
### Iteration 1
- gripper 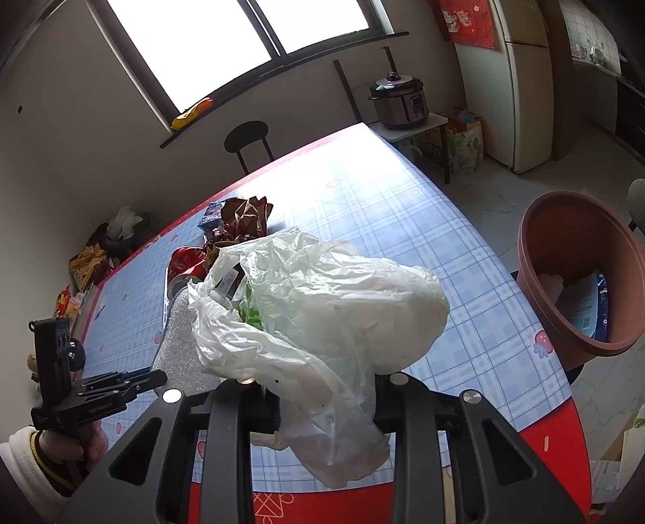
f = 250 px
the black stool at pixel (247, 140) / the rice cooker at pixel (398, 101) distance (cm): 74.2

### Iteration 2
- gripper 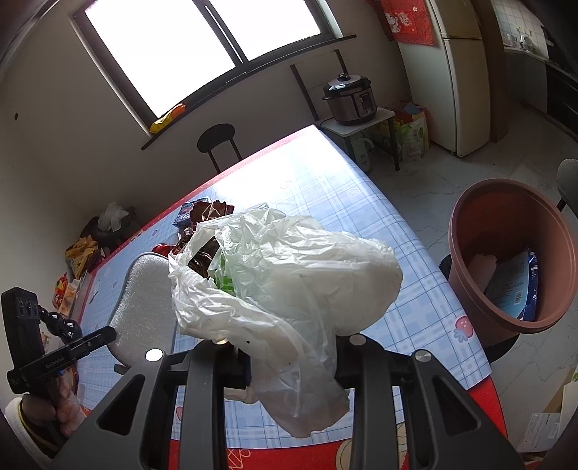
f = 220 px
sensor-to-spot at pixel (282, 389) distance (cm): 6.9
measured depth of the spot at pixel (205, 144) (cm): 110.2
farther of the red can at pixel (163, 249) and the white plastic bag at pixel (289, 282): red can
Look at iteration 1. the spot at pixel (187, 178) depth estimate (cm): 121.7
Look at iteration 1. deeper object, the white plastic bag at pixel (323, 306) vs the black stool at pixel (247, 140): black stool
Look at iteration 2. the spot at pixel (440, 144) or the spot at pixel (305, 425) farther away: spot at pixel (440, 144)
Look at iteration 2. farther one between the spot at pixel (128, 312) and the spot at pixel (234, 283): spot at pixel (128, 312)
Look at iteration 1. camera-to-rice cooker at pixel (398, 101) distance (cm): 92.2
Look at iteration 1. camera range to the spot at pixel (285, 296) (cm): 9.0
